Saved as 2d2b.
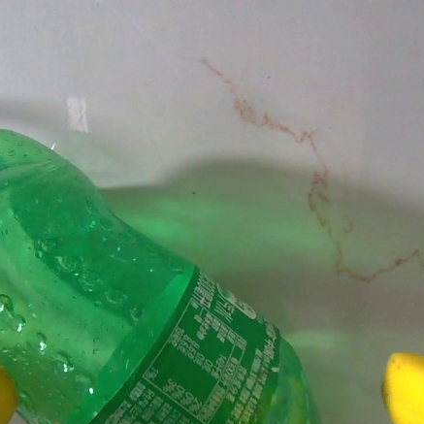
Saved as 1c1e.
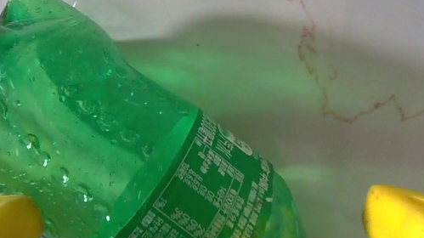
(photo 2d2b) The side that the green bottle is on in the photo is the left.
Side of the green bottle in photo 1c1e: left.
